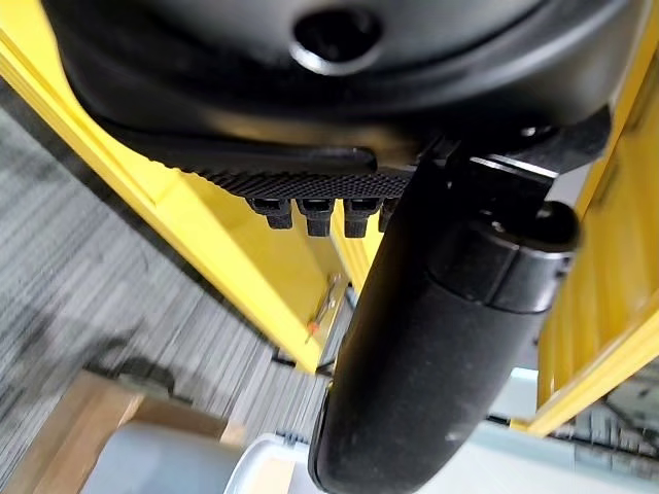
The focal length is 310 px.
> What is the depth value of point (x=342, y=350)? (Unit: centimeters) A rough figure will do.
roughly 8 centimeters
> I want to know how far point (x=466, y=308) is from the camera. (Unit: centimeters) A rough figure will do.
roughly 6 centimeters
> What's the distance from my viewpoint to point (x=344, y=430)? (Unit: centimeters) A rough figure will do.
roughly 8 centimeters
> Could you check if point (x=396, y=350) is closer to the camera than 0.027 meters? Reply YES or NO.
NO
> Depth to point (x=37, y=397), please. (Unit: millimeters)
roughly 557 millimeters
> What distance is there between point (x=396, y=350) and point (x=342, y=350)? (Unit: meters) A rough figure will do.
roughly 0.02 meters
